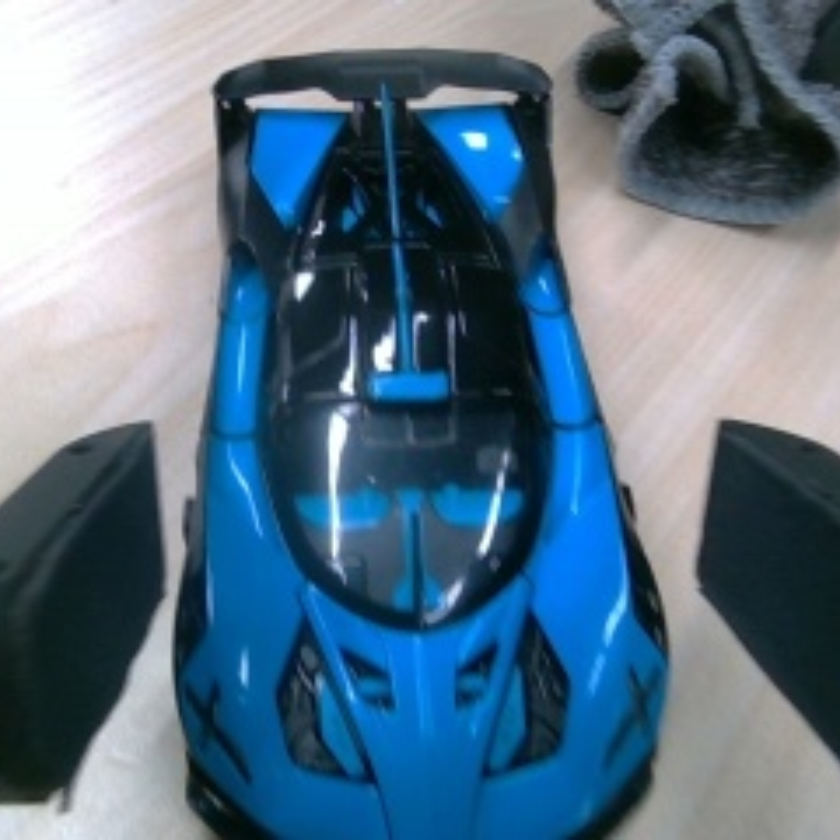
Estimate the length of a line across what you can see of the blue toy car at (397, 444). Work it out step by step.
Real size ≈ 6.0 cm
Edges: (204, 444), (607, 444)
Size in pixels = 607 − 204 = 403 px
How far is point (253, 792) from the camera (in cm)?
9.7
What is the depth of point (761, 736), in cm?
11.8
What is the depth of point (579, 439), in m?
0.116
